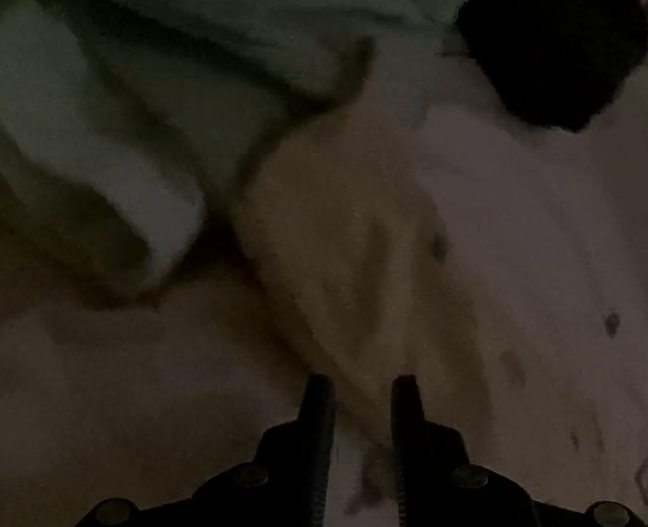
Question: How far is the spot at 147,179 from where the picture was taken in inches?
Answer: 5in

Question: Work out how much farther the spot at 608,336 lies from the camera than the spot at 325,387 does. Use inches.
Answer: 7in

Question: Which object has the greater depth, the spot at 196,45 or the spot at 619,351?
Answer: the spot at 619,351

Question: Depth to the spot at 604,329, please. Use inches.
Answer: 11in

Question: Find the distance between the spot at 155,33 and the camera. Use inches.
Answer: 6in

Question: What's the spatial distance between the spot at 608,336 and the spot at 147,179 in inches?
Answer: 13in

